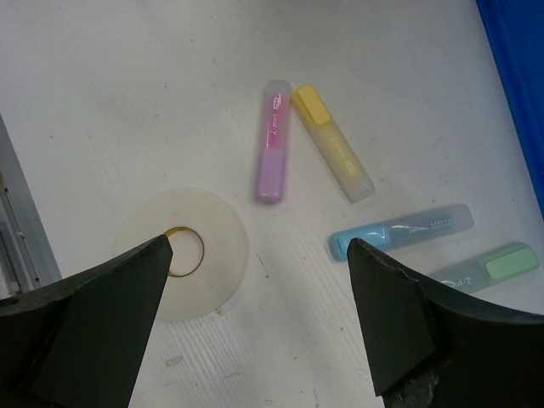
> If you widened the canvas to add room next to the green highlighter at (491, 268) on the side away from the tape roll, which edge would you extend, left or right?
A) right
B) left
A
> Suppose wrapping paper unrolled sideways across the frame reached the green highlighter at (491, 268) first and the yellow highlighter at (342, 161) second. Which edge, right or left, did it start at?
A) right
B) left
A
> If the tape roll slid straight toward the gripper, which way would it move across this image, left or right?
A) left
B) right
B
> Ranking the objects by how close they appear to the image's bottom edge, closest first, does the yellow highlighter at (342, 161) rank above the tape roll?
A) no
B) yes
A
